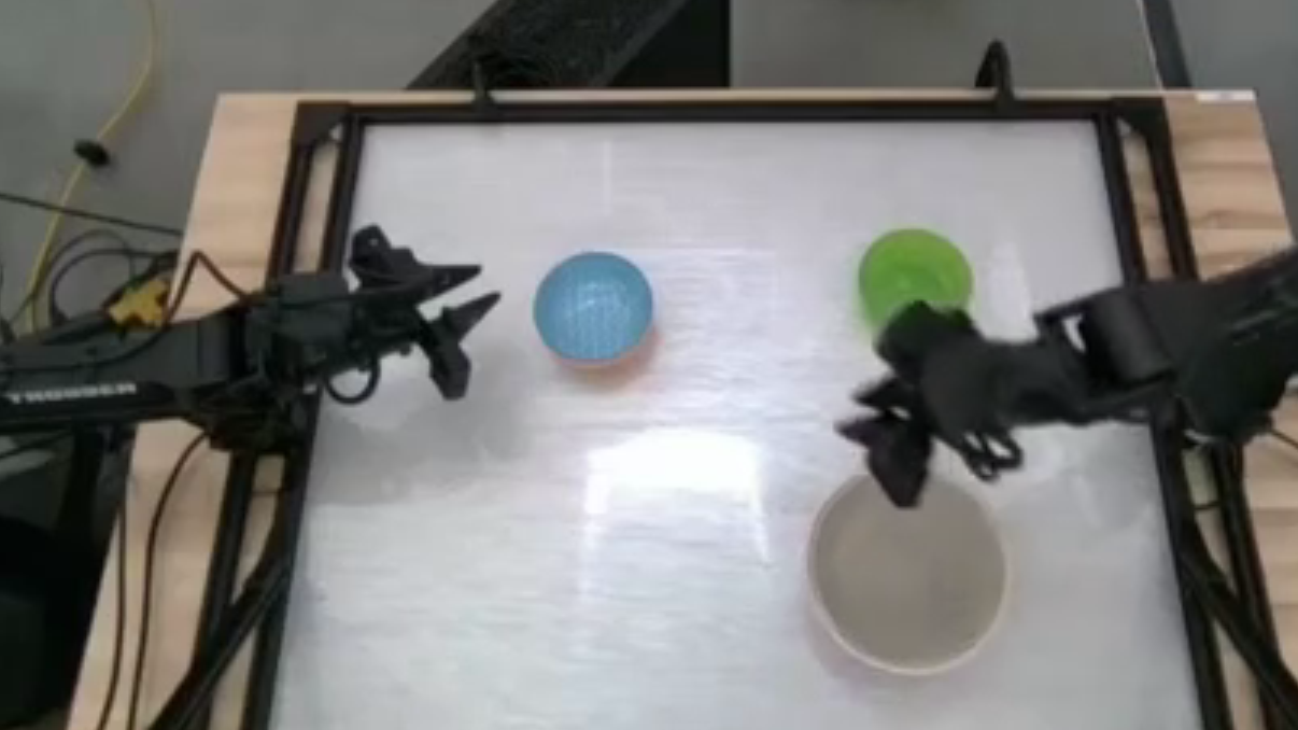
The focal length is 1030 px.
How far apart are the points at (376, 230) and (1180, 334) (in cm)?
70.3
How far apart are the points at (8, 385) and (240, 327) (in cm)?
17.0
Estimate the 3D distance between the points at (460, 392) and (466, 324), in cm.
7.6
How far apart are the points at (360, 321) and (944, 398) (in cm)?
52.3
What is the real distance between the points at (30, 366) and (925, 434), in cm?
70.2
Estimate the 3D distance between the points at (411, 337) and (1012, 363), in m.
0.552
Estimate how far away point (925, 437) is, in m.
0.776
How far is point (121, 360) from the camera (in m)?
0.835
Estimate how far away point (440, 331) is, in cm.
94.0
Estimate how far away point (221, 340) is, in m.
0.859
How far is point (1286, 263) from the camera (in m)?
0.671
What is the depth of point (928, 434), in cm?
78.0
